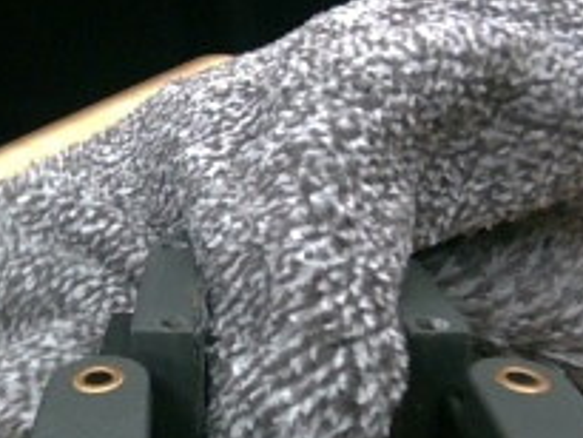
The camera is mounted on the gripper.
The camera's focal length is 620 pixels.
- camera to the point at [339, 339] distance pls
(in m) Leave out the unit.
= 0.075
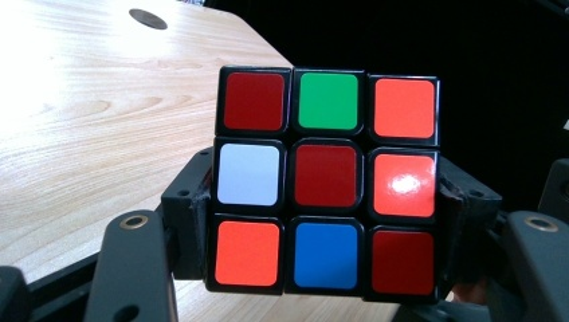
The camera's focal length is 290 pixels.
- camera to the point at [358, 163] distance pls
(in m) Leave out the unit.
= 0.079
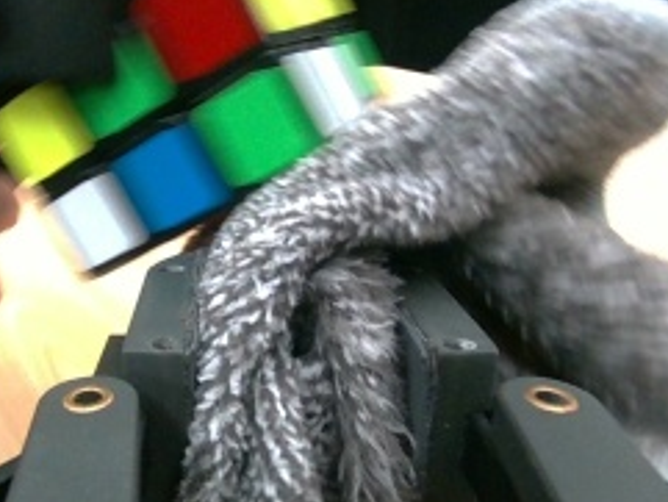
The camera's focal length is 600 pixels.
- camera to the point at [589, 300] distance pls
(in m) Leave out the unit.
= 0.100
